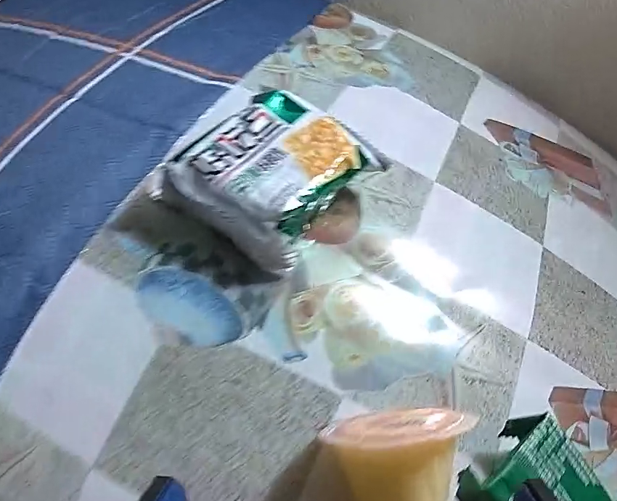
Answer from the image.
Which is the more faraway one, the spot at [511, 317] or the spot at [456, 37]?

spot at [456, 37]

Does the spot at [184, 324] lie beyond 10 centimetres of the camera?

yes

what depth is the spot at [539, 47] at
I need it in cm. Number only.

26.9

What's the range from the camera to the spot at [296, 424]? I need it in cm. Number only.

14.2

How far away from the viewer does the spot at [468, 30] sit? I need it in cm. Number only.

28.6

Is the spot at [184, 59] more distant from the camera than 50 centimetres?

no

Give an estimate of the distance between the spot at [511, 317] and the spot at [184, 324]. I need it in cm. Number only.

13.8

